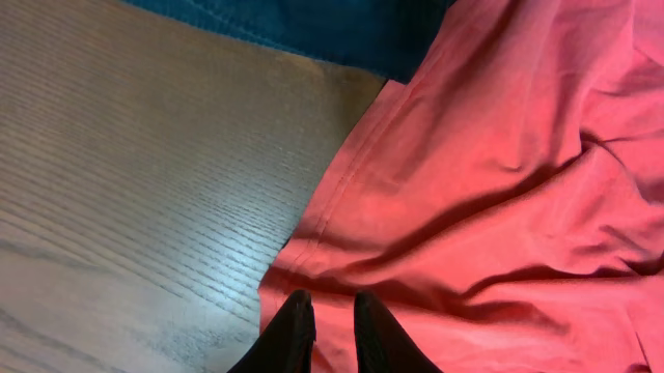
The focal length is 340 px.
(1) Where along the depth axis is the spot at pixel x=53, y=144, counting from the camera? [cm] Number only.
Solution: 22.0
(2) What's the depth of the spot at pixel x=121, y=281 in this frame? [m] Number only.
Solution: 0.235
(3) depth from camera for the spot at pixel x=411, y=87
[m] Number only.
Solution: 0.225
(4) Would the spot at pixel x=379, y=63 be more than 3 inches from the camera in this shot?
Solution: yes
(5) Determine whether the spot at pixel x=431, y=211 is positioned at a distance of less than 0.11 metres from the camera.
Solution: no
